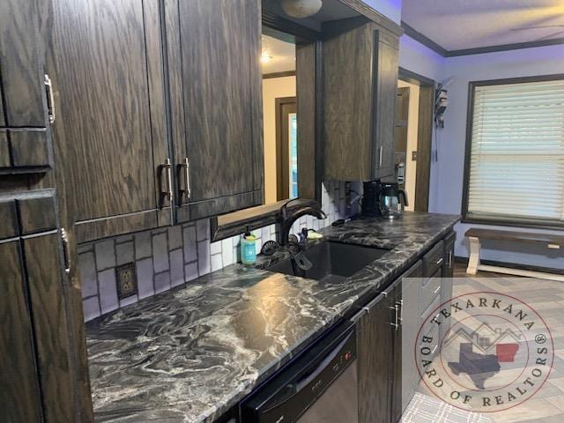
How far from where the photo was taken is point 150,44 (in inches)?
41.9

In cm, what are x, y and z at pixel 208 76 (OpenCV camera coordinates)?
(-23, -43, 125)

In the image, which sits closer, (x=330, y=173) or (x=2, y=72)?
(x=2, y=72)

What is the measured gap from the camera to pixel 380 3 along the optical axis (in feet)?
8.40

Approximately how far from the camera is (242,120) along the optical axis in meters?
1.41

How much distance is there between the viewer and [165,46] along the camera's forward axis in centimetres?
111

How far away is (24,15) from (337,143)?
2.16 meters

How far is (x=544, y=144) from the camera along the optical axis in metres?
4.39

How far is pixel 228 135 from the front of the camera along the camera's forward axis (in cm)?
135

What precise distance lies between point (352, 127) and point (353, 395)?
156cm

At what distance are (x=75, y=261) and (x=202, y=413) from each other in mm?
469

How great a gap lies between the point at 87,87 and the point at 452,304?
3.56 metres

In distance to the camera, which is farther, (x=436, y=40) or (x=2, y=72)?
(x=436, y=40)

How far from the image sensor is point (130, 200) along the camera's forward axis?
1067 millimetres

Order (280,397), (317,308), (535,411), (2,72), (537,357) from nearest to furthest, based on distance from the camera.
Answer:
(2,72), (280,397), (317,308), (535,411), (537,357)

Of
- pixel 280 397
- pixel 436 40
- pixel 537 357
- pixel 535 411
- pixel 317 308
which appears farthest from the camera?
pixel 436 40

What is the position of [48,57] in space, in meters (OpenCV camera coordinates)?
(-0.33, -0.22, 0.56)

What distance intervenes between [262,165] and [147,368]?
2.65ft

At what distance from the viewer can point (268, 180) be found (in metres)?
5.32

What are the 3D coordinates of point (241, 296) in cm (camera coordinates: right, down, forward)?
(-16, 33, 154)

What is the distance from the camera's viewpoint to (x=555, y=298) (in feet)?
12.8

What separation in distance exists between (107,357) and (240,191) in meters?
0.67
